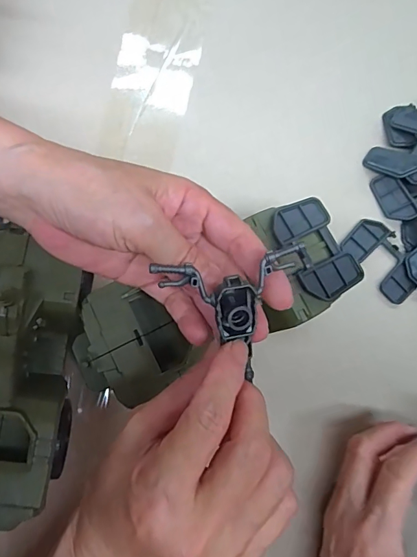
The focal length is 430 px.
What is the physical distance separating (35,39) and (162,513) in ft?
1.297

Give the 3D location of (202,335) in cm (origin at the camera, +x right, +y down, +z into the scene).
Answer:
(-0.4, 3.0, 23.6)

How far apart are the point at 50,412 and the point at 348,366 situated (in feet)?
0.751

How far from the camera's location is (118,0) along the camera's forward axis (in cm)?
37.0

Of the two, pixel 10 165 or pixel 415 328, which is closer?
pixel 10 165

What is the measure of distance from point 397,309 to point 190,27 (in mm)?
315

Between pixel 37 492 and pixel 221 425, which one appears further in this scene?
pixel 37 492

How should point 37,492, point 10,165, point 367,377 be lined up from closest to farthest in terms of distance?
point 10,165
point 37,492
point 367,377

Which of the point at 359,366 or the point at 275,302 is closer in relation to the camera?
the point at 275,302

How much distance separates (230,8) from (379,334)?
32.9 centimetres

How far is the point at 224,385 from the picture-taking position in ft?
0.632

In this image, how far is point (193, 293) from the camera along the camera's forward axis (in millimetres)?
248

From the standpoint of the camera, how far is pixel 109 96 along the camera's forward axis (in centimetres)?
39.9

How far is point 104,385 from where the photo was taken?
0.988 ft

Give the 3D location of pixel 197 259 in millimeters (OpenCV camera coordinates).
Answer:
(-6, -10, 213)

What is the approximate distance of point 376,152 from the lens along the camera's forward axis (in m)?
0.390

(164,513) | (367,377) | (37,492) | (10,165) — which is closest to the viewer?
(164,513)

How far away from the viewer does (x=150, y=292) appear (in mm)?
250

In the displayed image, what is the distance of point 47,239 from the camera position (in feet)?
0.700

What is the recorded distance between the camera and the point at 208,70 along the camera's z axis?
1.298 feet

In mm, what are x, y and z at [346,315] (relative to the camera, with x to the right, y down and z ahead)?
(111, 28, 366)

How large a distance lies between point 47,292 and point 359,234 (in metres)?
0.259

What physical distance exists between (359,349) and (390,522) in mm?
125
